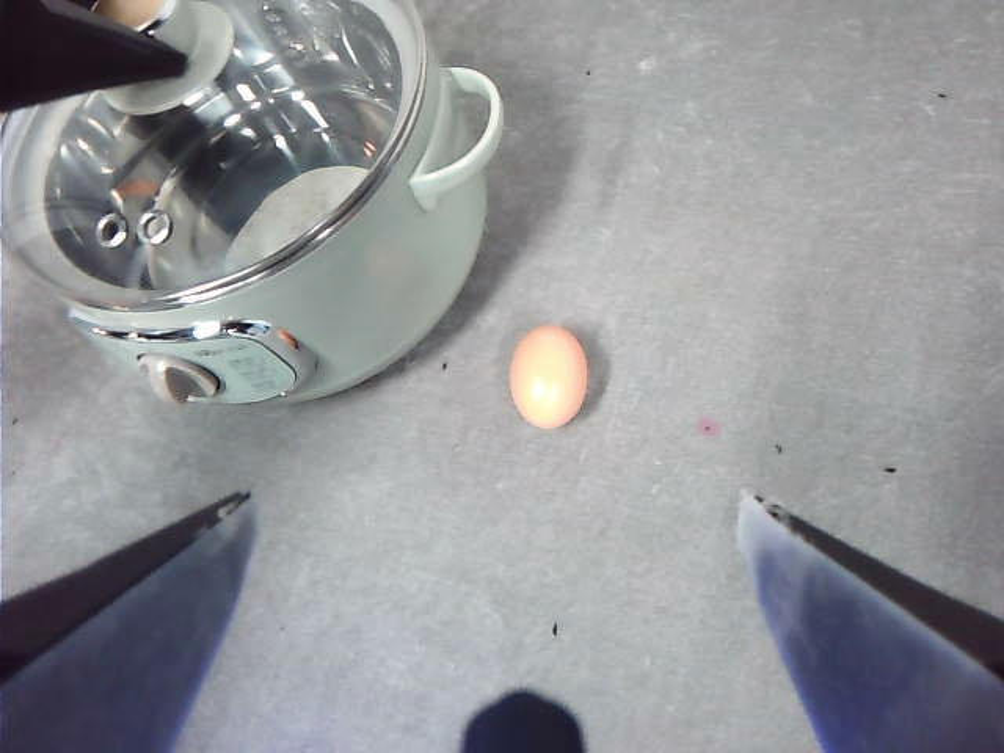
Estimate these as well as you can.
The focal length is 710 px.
[request] Can you tell whether the egg is broader than 7.4 centimetres?
(A) No
(B) Yes
[reply] A
[request] Let me know the depth of the table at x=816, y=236.
(A) 84.9 centimetres
(B) 40.9 centimetres
(C) 19.7 centimetres
[reply] B
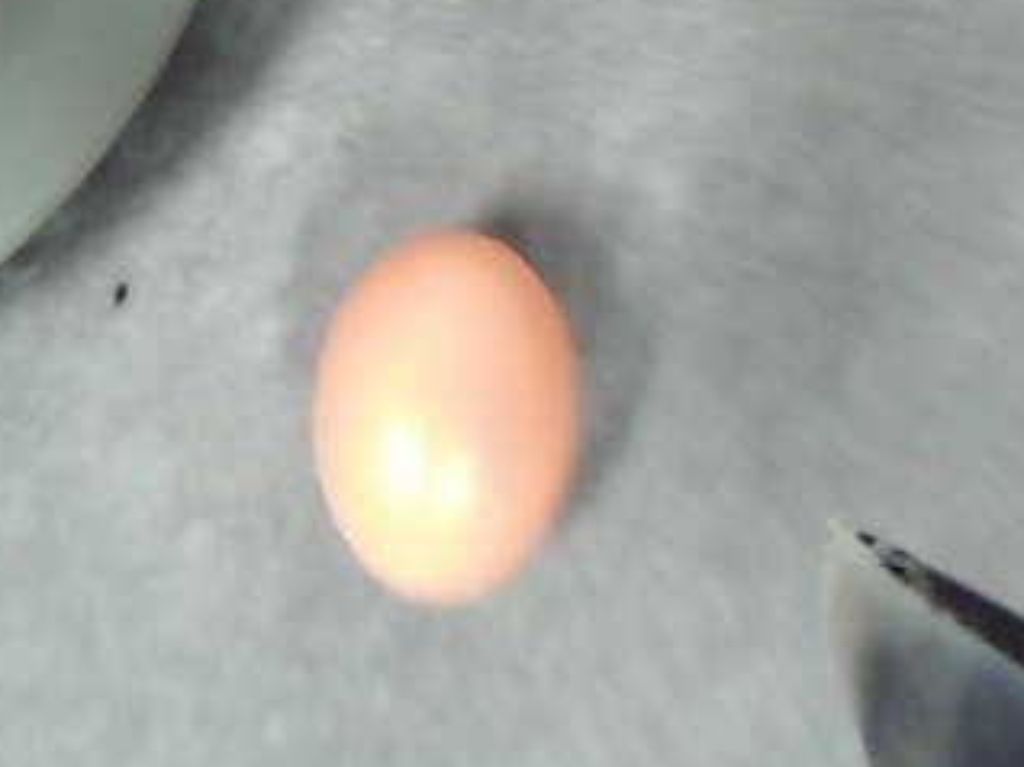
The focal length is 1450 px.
[request] Let me know the depth of the egg.
(A) 22.3 centimetres
(B) 37.4 centimetres
[reply] A
